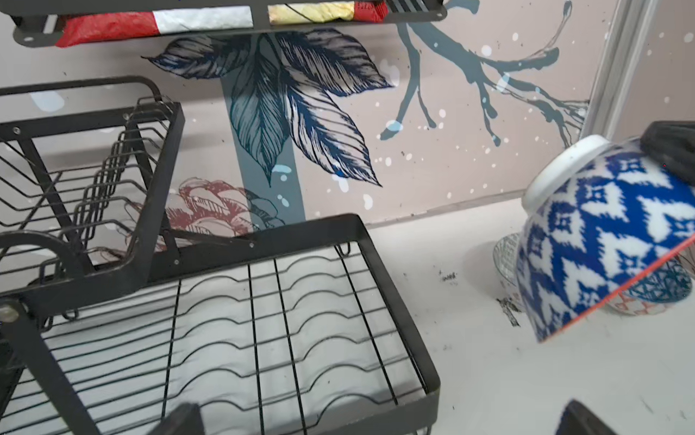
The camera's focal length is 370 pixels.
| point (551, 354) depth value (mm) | 417 |
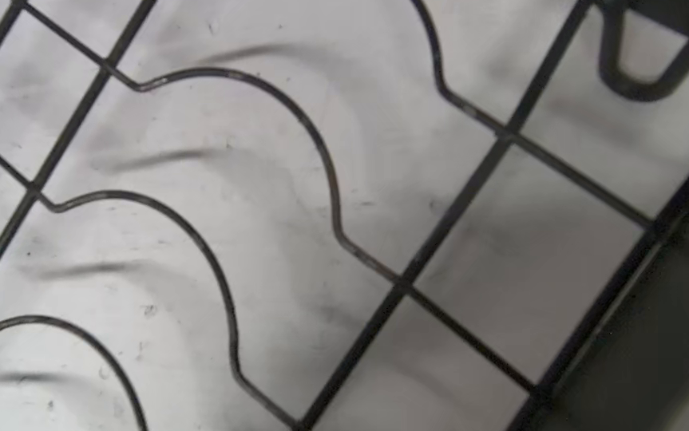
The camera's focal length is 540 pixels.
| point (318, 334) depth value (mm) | 137 |
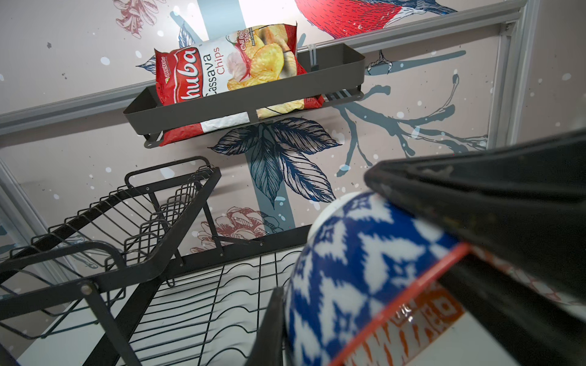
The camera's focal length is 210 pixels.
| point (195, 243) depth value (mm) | 588 |
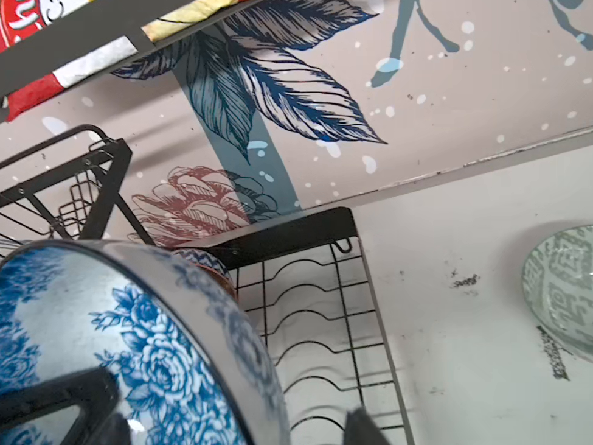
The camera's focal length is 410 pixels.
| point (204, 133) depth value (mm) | 561 |
